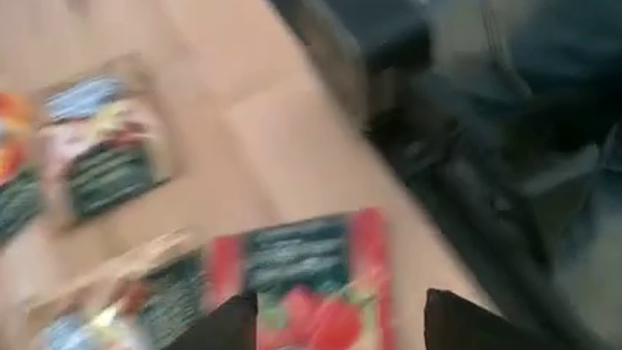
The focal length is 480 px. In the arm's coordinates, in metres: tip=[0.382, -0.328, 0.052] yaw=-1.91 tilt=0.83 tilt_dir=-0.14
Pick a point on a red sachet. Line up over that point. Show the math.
Red sachet: at (311, 312)
Going straight down, the gripper lands at: (357, 347)
Gap right in the picture ≈ -0.015 m
Gap up in the picture ≈ 0.013 m
Picture right, in the arm's axes = (cos(yaw), sin(yaw)) = (cos(-1.91), sin(-1.91)) = (-0.333, -0.943)
Picture up, in the arm's axes = (-sin(yaw), cos(yaw)) = (0.943, -0.333)
Move = gap right × picture right + gap up × picture up = -0.015 × (-0.333, -0.943) + 0.013 × (0.943, -0.333) = (0.017, 0.010) m
Target = tip + move = (0.382, -0.328) + (0.017, 0.010) = (0.399, -0.318) m
Distance to move = √(0.017² + 0.010²) = 0.01972 m
Already lined up (within 0.02 m)? 0.01972 < 0.02, so yes
